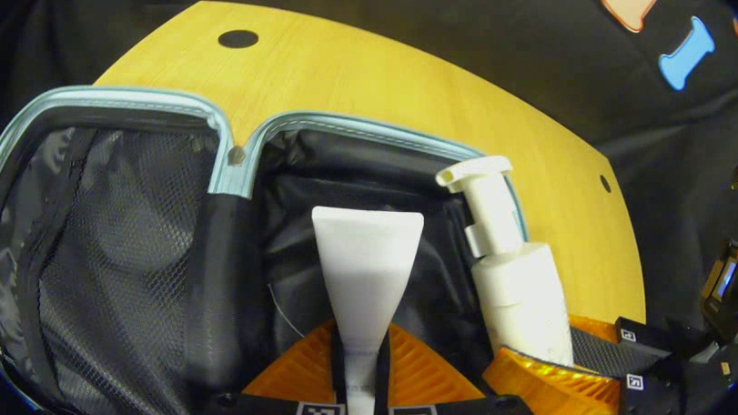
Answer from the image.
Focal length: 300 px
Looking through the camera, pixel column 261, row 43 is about 0.267 metres away.
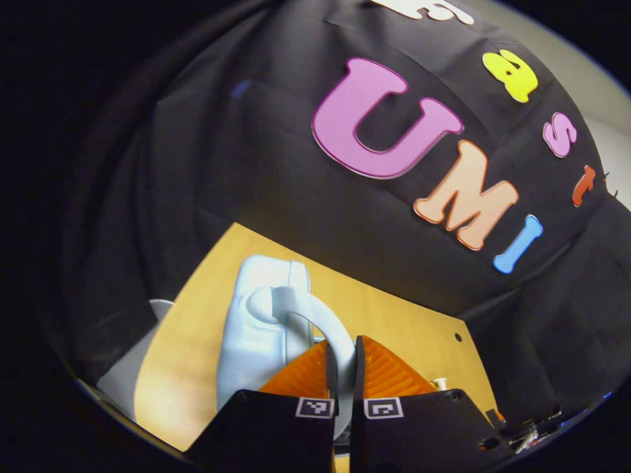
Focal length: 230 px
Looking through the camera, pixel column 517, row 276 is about 0.673 metres away.
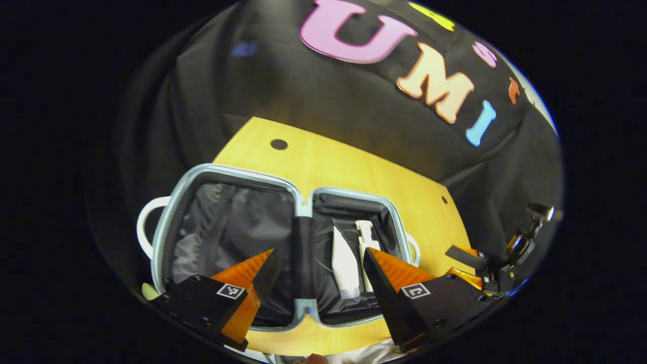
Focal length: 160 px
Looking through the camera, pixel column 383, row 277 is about 0.089 metres away.
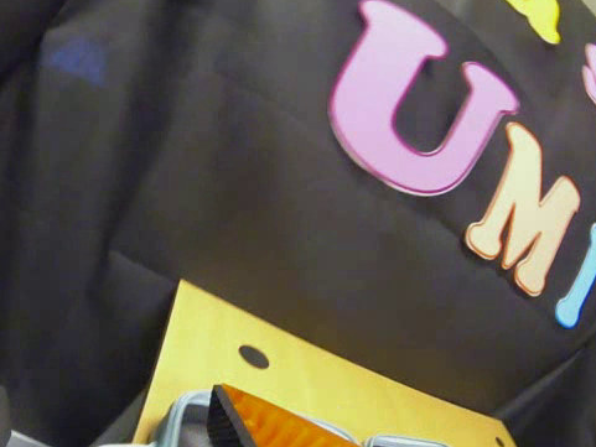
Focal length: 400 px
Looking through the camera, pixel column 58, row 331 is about 0.593 metres away.
